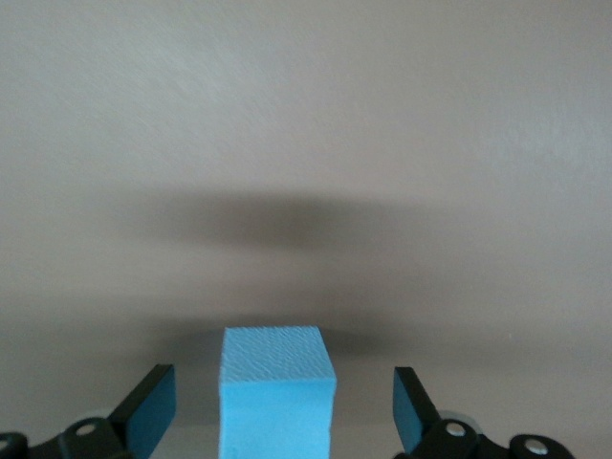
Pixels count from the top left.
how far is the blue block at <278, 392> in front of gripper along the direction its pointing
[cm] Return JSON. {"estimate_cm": 2}
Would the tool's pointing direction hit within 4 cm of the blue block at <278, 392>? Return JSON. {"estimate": true}
